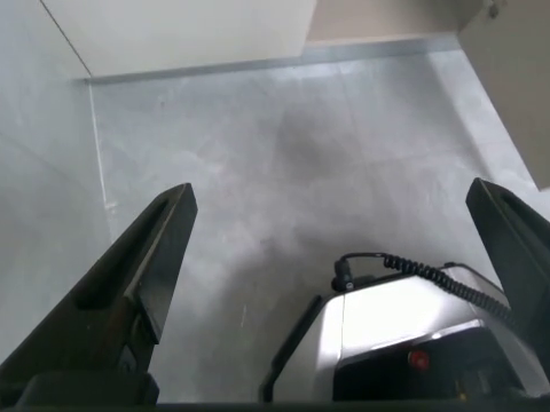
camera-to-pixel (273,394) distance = 52.4 centimeters.
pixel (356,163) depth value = 85.1 centimeters.
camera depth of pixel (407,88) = 91.0 centimeters.
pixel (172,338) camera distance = 73.0 centimeters.
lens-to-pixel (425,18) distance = 76.8 centimeters.
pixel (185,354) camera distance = 72.8 centimeters.
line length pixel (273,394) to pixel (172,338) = 28.4 centimeters.
